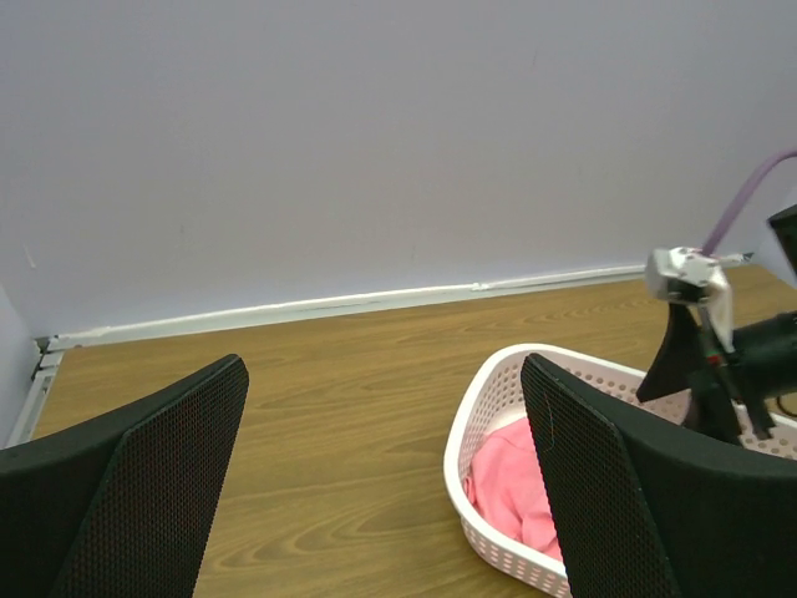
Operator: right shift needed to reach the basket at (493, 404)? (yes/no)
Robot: yes
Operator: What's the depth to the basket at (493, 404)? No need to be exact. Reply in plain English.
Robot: The depth is 52 centimeters.
